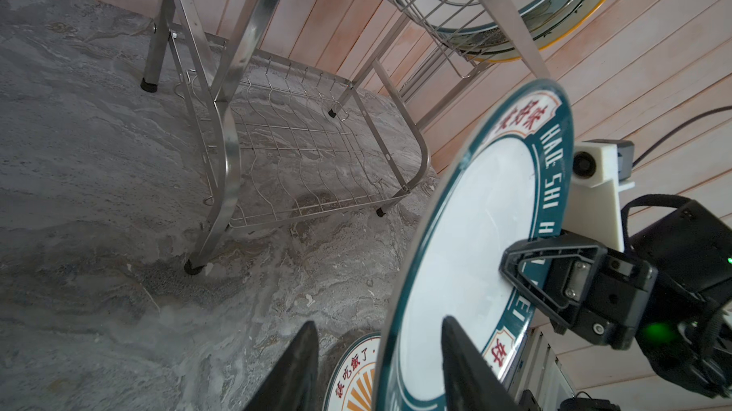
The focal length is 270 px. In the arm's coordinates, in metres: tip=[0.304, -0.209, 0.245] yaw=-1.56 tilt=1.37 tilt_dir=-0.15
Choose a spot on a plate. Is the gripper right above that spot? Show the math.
Plate: at (502, 195)
Where the gripper would land: (381, 329)
Gap right in the picture ≈ 0.076 m
Gap up in the picture ≈ 0.086 m
Picture right, in the arm's axes = (cos(yaw), sin(yaw)) = (cos(-1.56), sin(-1.56)) = (0.011, -1.000)
Picture up, in the arm's axes = (-sin(yaw), cos(yaw)) = (1.000, 0.011)
Move = gap right * picture right + gap up * picture up = 0.076 * (0.011, -1.000) + 0.086 * (1.000, 0.011) = (0.087, -0.075) m
New position = tip + move = (0.304, -0.209) + (0.087, -0.075) = (0.391, -0.284) m
Length of the move = sqrt(0.087^2 + (-0.075)^2) = 0.115 m
Lined up (within 0.02 m)? 0.115 >= 0.02, so no
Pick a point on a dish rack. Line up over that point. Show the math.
Dish rack: at (297, 154)
Where the gripper would land: (381, 329)
Gap right in the picture ≈ -0.002 m
Gap up in the picture ≈ 0.316 m
Picture right, in the arm's axes = (cos(yaw), sin(yaw)) = (cos(-1.56), sin(-1.56)) = (0.011, -1.000)
Picture up, in the arm's axes = (-sin(yaw), cos(yaw)) = (1.000, 0.011)
Move = gap right * picture right + gap up * picture up = -0.002 * (0.011, -1.000) + 0.316 * (1.000, 0.011) = (0.316, 0.005) m
New position = tip + move = (0.304, -0.209) + (0.316, 0.005) = (0.620, -0.204) m
Length of the move = sqrt(0.316^2 + 0.005^2) = 0.316 m
Lined up already (within 0.02 m)? 0.316 >= 0.02, so no
